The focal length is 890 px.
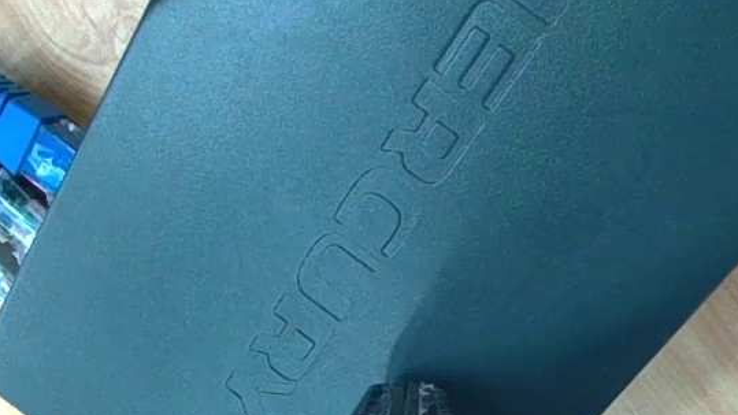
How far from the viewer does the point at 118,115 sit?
0.153 metres

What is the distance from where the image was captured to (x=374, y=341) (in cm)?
14.8

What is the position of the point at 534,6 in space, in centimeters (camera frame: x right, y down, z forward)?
(2.4, -2.9, 13.0)

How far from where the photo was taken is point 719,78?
12.5 cm

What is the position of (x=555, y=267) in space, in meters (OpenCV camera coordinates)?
(0.029, 0.010, 0.137)

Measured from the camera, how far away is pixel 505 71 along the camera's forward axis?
13.3 cm

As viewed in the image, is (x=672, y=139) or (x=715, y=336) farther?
(x=715, y=336)

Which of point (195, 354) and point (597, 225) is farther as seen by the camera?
point (195, 354)

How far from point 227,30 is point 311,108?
0.059ft

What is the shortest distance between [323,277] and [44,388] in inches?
2.48

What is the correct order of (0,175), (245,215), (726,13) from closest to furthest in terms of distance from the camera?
(726,13), (245,215), (0,175)

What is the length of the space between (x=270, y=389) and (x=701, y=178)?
0.264 feet

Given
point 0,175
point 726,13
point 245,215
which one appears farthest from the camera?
point 0,175

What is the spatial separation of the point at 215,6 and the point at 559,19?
5.4cm

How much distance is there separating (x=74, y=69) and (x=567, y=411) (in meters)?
0.118

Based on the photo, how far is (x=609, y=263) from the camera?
0.441ft

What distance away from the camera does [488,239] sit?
139 mm

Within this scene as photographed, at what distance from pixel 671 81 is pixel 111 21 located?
0.108 meters

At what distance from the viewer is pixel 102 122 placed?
154 millimetres

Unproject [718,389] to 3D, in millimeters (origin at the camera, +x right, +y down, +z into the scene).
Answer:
(65, 34, 159)

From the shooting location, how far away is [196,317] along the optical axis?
6.17 inches

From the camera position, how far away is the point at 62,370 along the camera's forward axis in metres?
0.167
